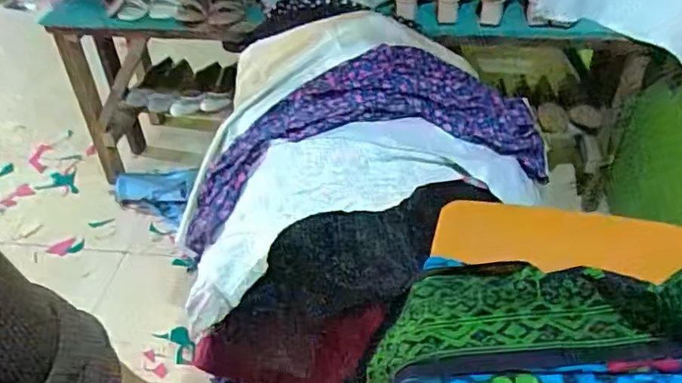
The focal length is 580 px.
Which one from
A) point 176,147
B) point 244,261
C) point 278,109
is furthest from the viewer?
point 176,147

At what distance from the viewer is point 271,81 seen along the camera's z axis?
129.1cm

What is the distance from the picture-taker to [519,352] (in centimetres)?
62.5

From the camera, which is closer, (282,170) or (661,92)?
(282,170)

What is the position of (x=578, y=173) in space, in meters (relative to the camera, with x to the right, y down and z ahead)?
(0.663, -0.052, 1.624)

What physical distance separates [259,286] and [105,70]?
1209 mm

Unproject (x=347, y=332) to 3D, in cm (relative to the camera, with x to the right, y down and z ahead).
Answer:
(1.0, 21.9, 90.3)

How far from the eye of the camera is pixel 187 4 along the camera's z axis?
1491 mm

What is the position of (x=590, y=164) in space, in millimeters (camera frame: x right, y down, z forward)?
(671, -72, 1563)

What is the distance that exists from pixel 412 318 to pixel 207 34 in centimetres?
106.4

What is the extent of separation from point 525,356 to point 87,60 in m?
1.522

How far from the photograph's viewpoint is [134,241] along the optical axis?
177.4 cm

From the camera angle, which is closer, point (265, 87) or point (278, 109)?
point (278, 109)

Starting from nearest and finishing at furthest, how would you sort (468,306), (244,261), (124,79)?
1. (468,306)
2. (244,261)
3. (124,79)

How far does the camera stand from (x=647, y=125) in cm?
138.4

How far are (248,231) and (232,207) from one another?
7.5 cm

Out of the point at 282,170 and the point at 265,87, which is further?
the point at 265,87

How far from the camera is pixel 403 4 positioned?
1.405 metres

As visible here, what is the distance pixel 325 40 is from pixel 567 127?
2.358 feet

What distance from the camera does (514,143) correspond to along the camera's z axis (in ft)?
3.609

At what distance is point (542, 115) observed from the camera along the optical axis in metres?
1.630

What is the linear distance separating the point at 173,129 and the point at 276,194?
1.263 m

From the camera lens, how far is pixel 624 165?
1.479 metres
